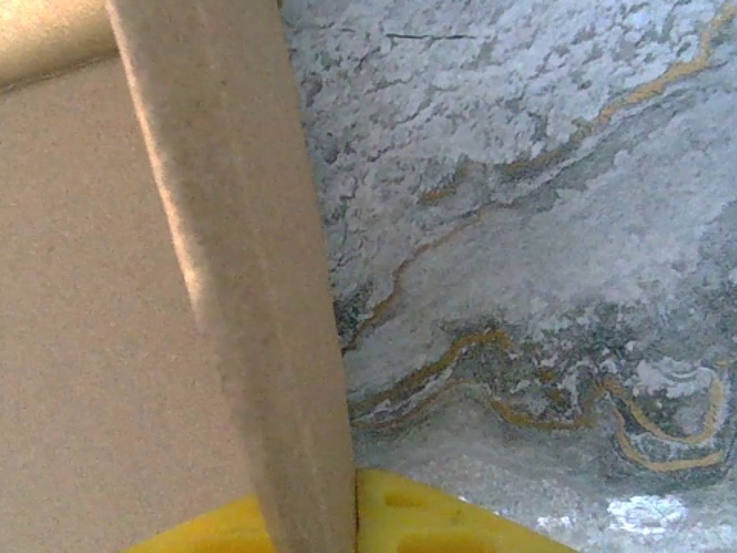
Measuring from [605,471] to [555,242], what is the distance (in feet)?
0.138

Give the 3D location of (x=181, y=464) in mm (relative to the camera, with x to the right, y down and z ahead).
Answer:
(-36, 36, 112)

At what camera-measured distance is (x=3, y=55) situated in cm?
10.1

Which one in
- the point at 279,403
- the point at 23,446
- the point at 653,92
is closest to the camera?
the point at 279,403

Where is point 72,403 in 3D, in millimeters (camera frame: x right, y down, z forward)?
(-58, 25, 114)

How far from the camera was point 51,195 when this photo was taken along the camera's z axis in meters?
0.108

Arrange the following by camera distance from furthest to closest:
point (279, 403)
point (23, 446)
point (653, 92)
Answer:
1. point (23, 446)
2. point (653, 92)
3. point (279, 403)

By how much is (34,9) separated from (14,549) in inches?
4.29

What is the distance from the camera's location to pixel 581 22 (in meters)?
0.095

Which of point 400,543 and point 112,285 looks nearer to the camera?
point 400,543

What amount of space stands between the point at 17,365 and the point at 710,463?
0.424 feet

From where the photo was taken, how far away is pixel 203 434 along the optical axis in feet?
0.360

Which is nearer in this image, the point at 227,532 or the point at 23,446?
the point at 227,532

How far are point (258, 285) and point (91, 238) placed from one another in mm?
71

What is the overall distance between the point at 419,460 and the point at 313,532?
57 mm

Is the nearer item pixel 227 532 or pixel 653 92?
pixel 227 532

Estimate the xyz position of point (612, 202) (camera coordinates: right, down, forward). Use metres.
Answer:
(0.040, -0.012, 0.099)

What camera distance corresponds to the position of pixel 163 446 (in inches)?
4.41

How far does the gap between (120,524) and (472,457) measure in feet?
0.234

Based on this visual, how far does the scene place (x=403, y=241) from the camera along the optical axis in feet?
0.351

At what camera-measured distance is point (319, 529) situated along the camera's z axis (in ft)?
0.198

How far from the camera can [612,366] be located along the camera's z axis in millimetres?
104

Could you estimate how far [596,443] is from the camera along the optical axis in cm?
10.7
